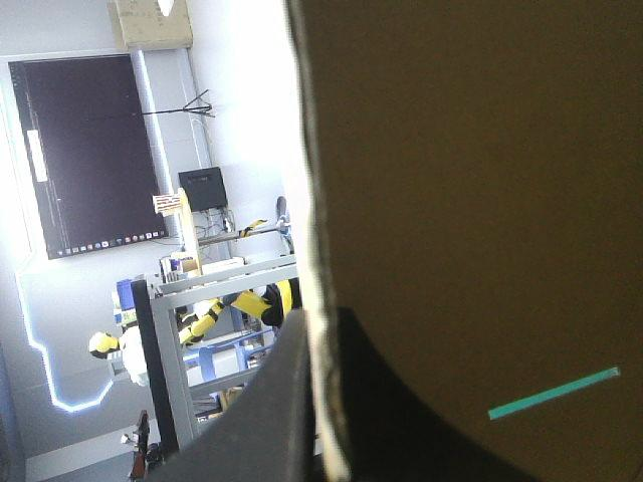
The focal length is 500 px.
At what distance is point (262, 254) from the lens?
6.118m

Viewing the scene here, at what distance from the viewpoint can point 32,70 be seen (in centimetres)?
546.1

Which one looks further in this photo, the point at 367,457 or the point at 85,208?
the point at 85,208

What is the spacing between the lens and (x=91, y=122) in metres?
5.675

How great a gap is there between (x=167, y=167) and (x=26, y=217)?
1.588 m

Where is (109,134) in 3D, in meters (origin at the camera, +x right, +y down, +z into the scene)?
(-2.398, -0.947, 5.746)

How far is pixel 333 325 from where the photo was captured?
10.6cm

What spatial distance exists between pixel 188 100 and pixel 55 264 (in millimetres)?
2467

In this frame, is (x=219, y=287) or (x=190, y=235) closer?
(x=219, y=287)

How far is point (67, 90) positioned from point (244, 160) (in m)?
2.082

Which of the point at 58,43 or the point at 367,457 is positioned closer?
the point at 367,457

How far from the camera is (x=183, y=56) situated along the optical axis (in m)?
6.245

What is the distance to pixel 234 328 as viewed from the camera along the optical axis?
608.1cm

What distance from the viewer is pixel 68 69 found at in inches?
220.97

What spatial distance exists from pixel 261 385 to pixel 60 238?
6.106 metres

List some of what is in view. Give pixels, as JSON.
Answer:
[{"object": "board", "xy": [472, 202]}]

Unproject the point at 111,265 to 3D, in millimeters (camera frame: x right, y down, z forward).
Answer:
(-2364, 565, 5714)

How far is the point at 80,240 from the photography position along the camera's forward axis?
18.319 ft
